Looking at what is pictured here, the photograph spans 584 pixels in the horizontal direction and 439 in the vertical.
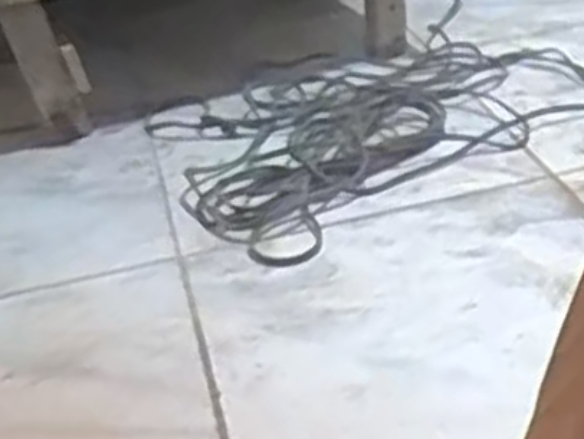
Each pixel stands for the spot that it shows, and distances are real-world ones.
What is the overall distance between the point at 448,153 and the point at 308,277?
10.22 inches

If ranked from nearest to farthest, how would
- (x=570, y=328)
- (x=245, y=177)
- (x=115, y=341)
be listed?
(x=570, y=328) → (x=115, y=341) → (x=245, y=177)

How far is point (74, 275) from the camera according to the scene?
968 mm

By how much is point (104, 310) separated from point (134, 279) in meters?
0.045

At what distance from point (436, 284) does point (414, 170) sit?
201 mm

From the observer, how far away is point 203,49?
4.801 ft

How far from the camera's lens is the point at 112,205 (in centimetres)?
107.6

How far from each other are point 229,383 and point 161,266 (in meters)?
0.191

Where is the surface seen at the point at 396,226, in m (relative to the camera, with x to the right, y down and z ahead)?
(0.103, 0.007, 0.999)

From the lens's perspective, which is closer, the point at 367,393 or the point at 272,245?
the point at 367,393

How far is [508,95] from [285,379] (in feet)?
1.800

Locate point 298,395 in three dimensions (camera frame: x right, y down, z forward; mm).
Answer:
(6, 138, 799)

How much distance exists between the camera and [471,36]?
1367 millimetres

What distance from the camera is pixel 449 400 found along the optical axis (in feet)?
2.592

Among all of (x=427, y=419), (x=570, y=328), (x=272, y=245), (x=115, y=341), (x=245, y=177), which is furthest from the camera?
(x=245, y=177)

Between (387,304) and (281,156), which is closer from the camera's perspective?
(387,304)

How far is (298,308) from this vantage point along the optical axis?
0.903 metres

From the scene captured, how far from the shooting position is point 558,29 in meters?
1.378

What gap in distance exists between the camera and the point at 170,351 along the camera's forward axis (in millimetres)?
875

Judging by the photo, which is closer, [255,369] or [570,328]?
[570,328]

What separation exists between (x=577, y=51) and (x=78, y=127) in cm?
63.5

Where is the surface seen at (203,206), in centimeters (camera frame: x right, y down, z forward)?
(-8.8, -1.3, 104.1)

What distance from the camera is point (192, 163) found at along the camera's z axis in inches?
43.79
